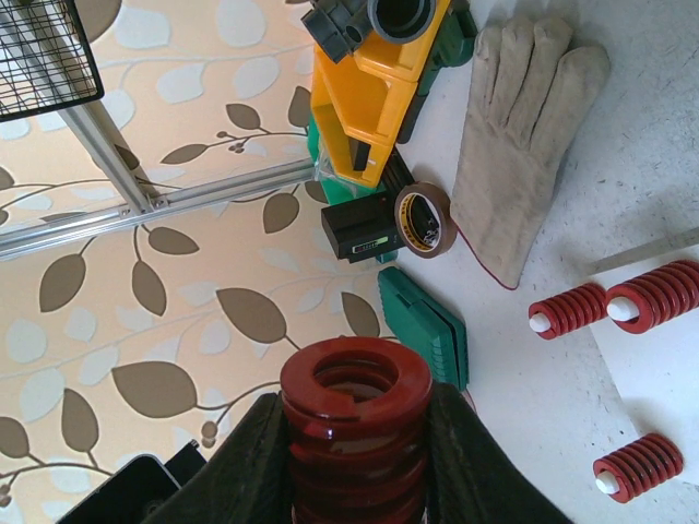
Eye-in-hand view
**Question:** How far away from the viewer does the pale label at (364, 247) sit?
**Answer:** 661 mm.

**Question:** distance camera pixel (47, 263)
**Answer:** 781 mm.

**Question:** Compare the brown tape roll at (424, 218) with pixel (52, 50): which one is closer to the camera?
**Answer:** Pixel (52, 50).

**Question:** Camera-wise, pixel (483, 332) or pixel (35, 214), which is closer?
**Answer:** Pixel (483, 332).

